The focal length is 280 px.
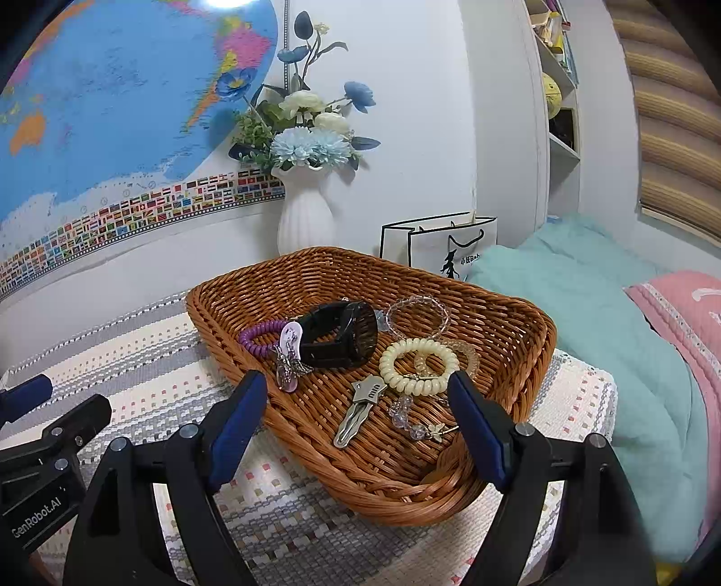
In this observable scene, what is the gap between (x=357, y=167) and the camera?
0.50 meters

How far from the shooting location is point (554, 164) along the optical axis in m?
0.93

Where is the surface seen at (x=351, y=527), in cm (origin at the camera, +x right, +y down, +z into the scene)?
(-0.4, 12.3, 11.2)

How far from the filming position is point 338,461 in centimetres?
9.2

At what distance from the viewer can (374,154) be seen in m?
0.51

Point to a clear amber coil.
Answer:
(468, 355)

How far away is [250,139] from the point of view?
33.8cm

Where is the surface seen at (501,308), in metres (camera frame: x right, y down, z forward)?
(0.114, 0.006, 0.201)

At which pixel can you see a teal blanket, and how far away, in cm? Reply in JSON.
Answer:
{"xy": [586, 338], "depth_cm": 24.3}

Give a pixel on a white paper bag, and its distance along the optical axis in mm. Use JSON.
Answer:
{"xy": [442, 248], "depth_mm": 555}

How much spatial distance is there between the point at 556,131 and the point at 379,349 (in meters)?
1.11

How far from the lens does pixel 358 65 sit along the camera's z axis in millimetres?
410

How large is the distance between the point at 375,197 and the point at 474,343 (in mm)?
420

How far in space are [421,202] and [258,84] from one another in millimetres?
450

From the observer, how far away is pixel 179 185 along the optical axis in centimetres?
33.3

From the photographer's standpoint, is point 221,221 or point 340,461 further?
point 221,221

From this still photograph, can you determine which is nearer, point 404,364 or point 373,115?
point 404,364

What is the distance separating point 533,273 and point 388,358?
0.934 ft

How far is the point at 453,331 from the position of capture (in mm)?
229

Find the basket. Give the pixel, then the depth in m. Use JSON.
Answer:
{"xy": [383, 501], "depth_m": 0.074}

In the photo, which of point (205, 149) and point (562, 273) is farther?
point (562, 273)
